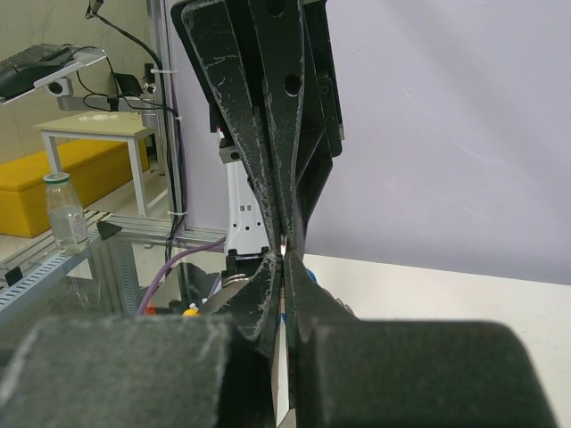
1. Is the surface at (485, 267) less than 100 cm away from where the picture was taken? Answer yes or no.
yes
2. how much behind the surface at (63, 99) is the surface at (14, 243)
about 154.7 cm
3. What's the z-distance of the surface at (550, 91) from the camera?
about 62.5 cm
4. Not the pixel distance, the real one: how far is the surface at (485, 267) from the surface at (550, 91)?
about 38.3 cm
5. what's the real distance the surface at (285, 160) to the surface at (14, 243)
about 275.5 cm
